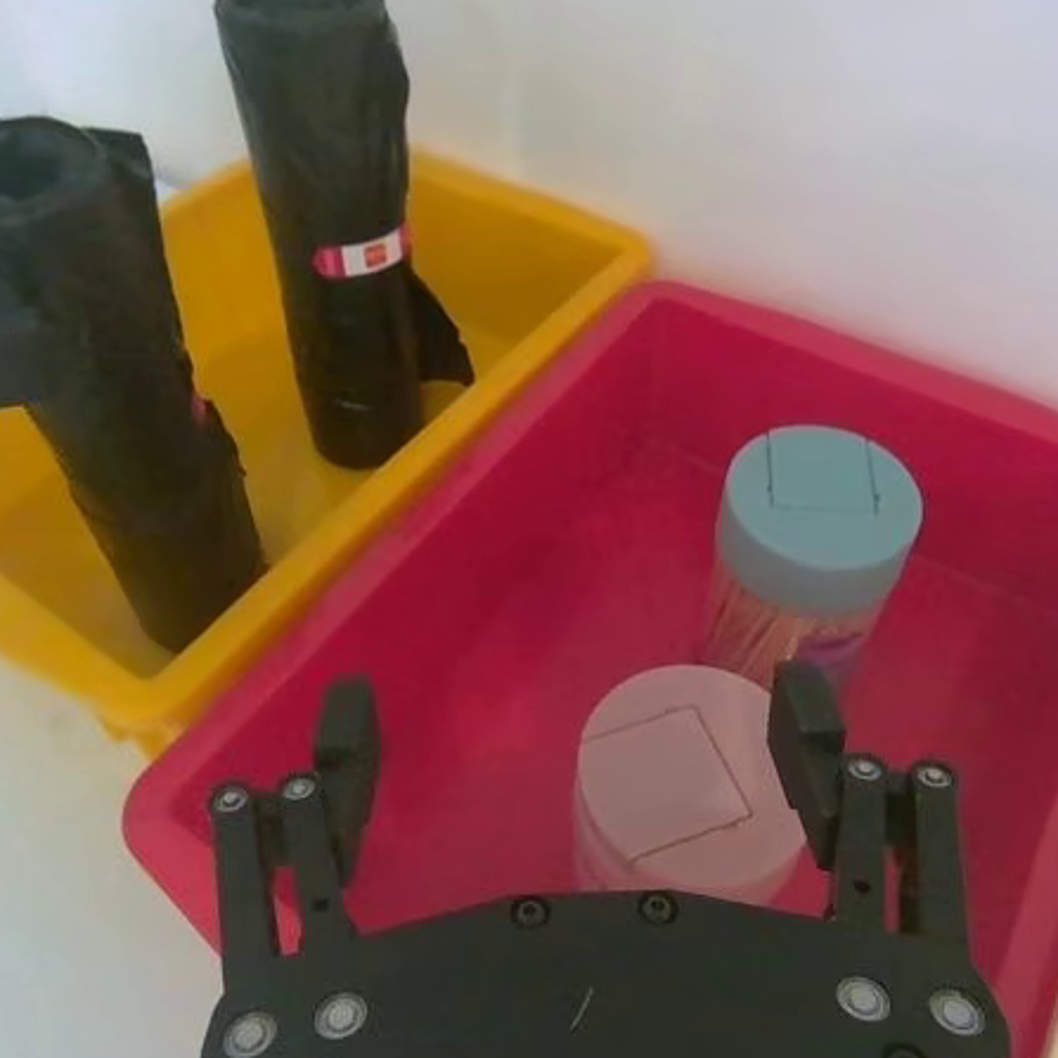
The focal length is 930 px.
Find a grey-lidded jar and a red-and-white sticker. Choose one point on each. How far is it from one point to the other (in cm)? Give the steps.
Grey-lidded jar: pixel (817, 512), depth: about 23.0 cm
Red-and-white sticker: pixel (368, 256), depth: about 28.9 cm
Gap in the image plane: about 14.6 cm
Depth gap = 28.9 - 23.0 = 5.9 cm
Distance = sqrt(gap in the image plane^2 + depth gap^2) = sqrt(14.6^2 + 5.9^2) = 15.7 cm
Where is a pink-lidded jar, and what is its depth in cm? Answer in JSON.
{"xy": [689, 772], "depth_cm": 18.6}
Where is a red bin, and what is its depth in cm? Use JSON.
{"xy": [488, 552], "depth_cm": 28.3}
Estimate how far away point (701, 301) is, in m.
0.311
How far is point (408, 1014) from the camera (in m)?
0.102
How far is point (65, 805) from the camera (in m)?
0.269
